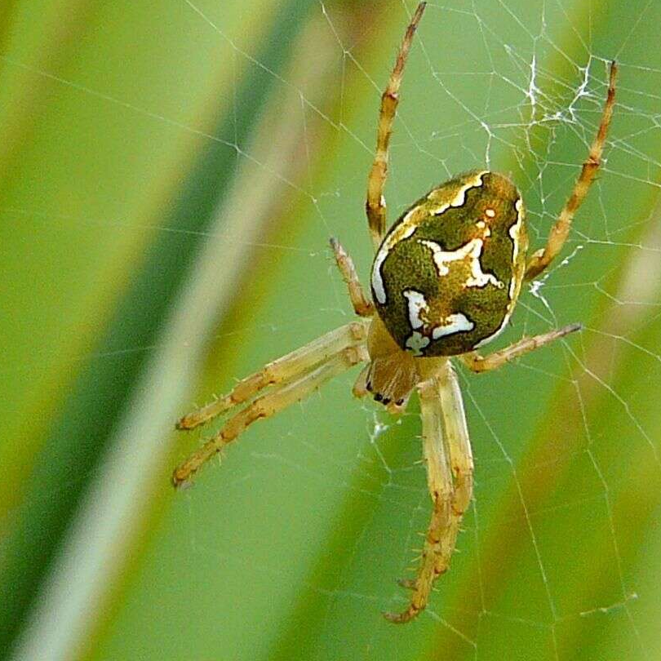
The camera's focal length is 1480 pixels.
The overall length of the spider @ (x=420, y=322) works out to 2.4 cm.
